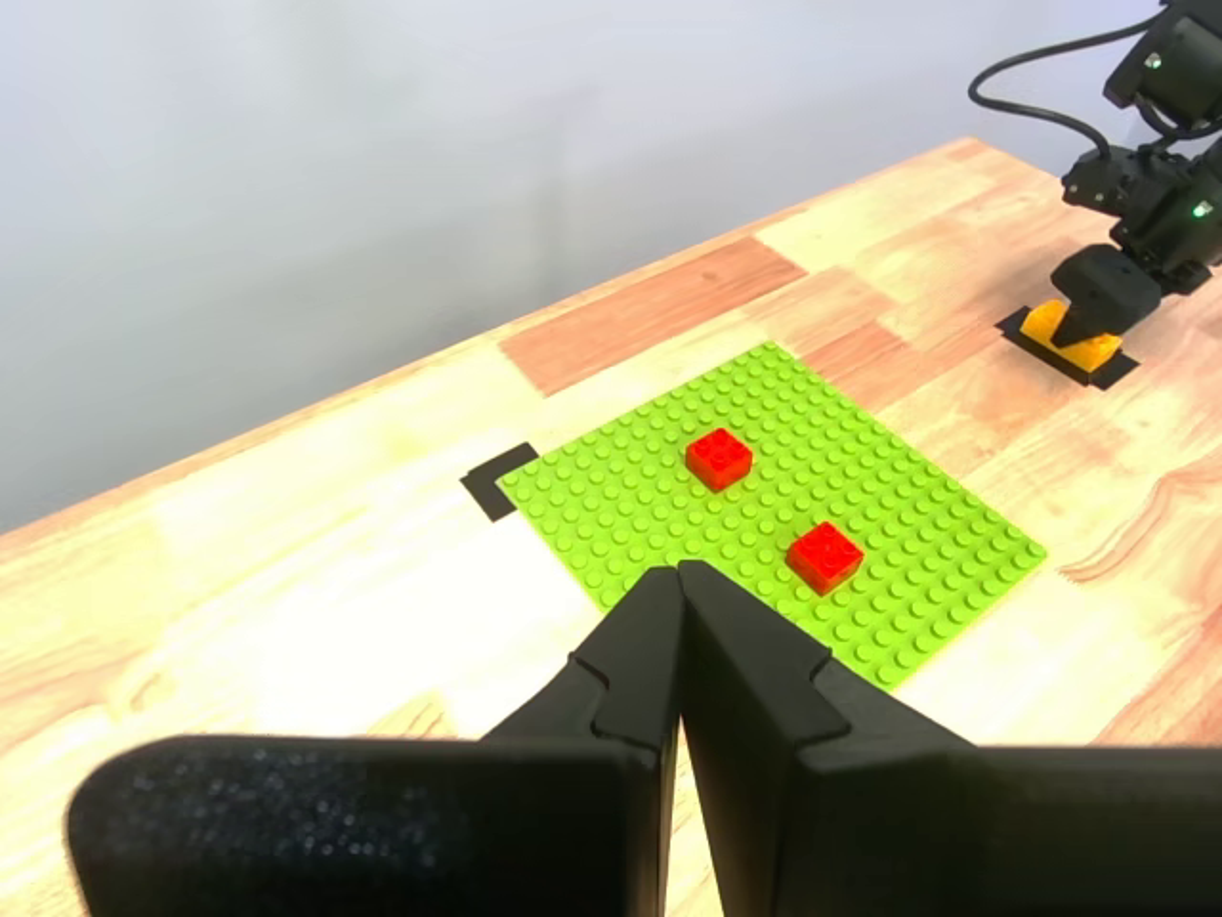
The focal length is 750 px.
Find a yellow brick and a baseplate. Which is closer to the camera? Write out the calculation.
Yellow brick: at (1096, 352), depth ≈ 58.5 cm
Baseplate: at (898, 575), depth ≈ 45.8 cm
Depths: 45.8 < 58.5
Closer to the camera: baseplate
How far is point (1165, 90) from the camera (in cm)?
49.2
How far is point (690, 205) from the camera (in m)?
1.422
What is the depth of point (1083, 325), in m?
0.562
